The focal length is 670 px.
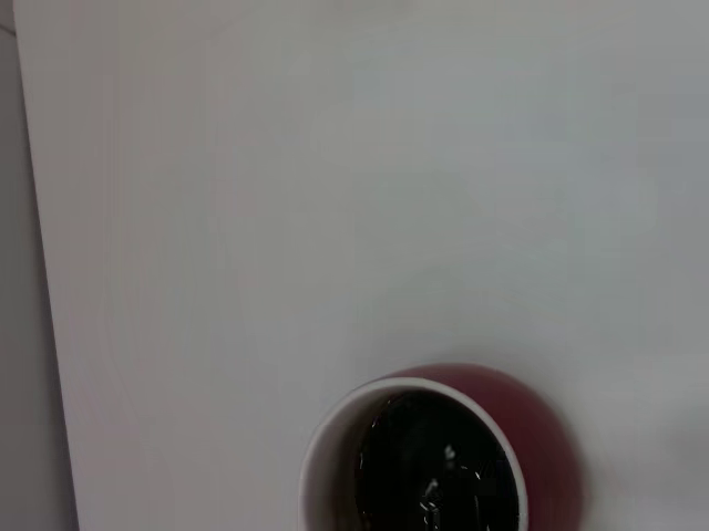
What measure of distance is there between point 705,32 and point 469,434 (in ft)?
0.63

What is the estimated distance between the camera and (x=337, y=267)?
13.29 inches

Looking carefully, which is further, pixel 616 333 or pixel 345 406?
pixel 616 333

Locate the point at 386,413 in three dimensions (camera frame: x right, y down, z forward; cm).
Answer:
(1.7, 6.3, 29.4)

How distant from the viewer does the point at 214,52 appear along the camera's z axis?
15.71 inches

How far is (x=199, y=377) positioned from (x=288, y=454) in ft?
0.22

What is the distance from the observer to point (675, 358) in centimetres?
26.3

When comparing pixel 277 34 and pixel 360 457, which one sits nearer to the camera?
pixel 360 457

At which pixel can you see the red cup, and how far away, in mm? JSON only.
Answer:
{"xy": [443, 466], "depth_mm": 283}

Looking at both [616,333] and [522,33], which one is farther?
[522,33]

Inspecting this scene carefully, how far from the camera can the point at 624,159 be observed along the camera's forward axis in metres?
0.28

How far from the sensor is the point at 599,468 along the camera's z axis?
0.27 meters

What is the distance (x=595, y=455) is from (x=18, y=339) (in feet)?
1.09

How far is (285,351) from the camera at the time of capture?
0.34m

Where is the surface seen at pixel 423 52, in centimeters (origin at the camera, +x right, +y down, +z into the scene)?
(3.8, -10.7, 33.5)

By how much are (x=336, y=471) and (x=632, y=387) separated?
12.1 centimetres

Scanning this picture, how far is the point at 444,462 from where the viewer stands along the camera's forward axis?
28.3 centimetres

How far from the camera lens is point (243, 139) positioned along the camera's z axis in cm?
37.8
